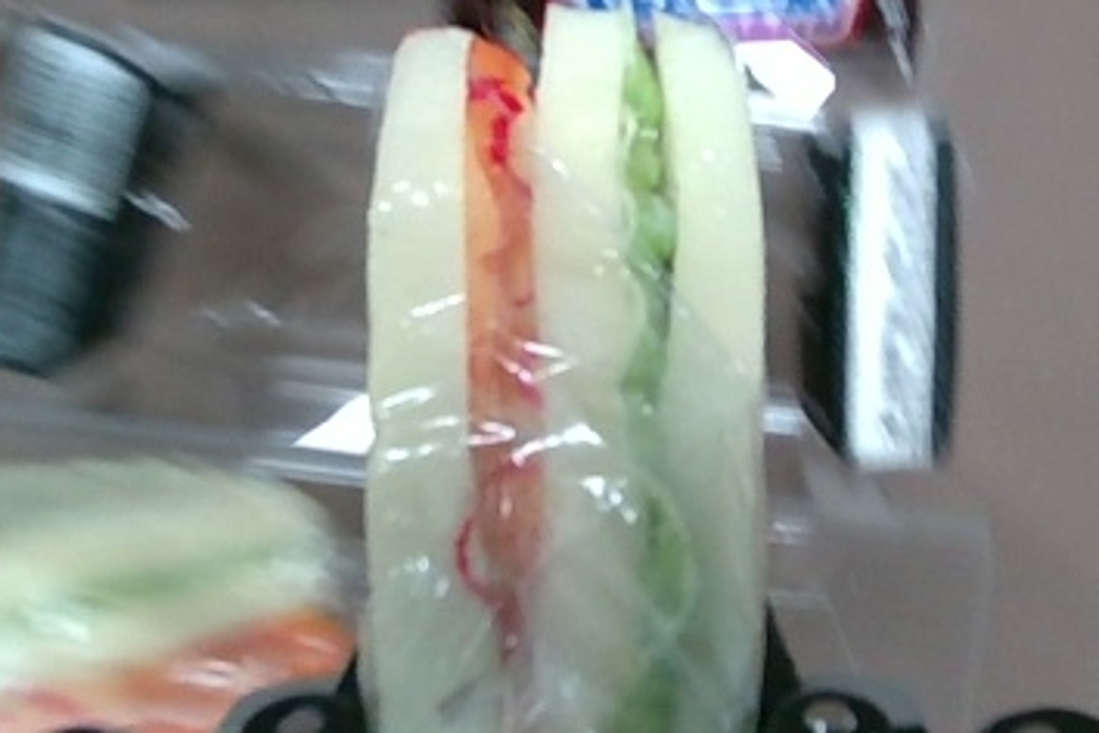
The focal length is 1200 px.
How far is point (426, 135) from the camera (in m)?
0.128
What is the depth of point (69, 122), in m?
0.250
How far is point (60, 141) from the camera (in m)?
0.250
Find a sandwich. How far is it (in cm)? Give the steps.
Pixel: (560, 448)
Opposite edges: (370, 473), (765, 473)
Span in pixels = 765 - 370 = 395 px
True span ≈ 3.8 cm
Distance = focal length * true span / span in pixels = 1200 * 3.8 / 395 = 11.5 cm
